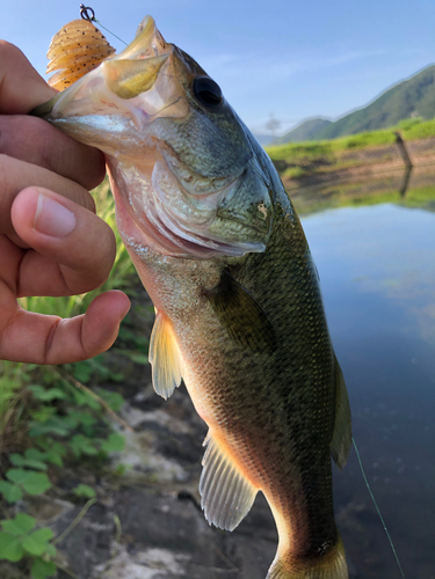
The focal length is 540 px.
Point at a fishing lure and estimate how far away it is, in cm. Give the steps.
Location: (77, 50)
Endpoints: (53, 87), (94, 13)
Size in pixels = sqrt((94 - 53)**2 + (87 - 13)**2) = 85 px
True size ~ 2.6 cm
Distance = focal length * true size / size in pixels = 540 * 2.6 / 85 = 16.5 cm
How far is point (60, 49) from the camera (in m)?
0.161
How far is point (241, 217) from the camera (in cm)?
19.5
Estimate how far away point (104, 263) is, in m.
0.160
